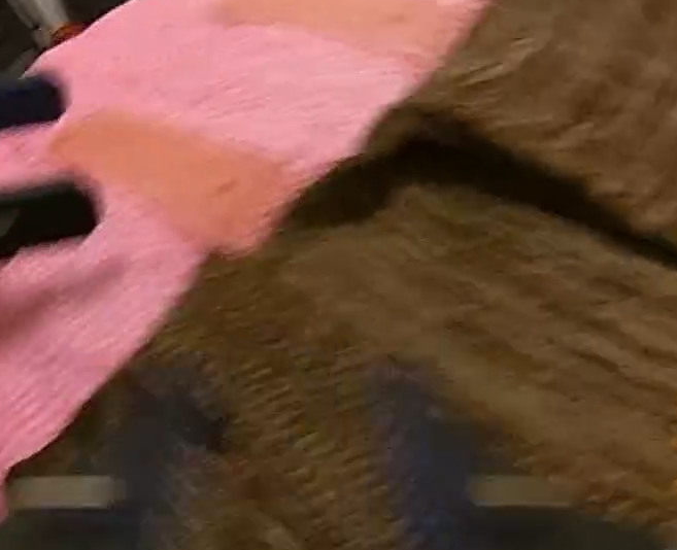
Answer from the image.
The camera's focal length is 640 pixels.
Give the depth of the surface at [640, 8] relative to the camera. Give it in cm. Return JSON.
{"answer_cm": 20.8}

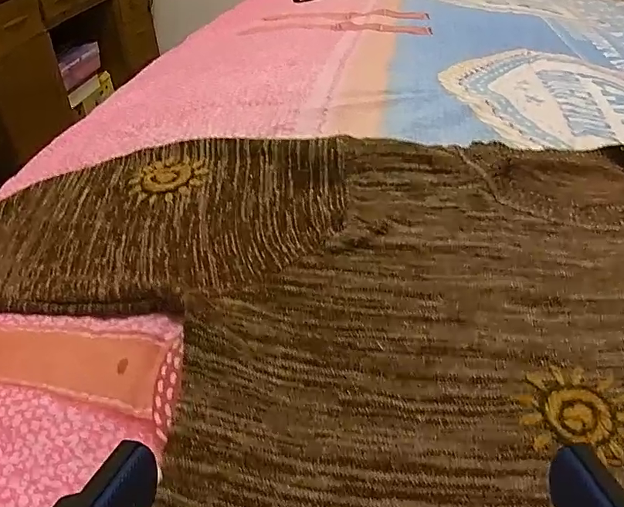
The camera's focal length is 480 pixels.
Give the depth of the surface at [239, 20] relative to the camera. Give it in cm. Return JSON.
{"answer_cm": 71.5}

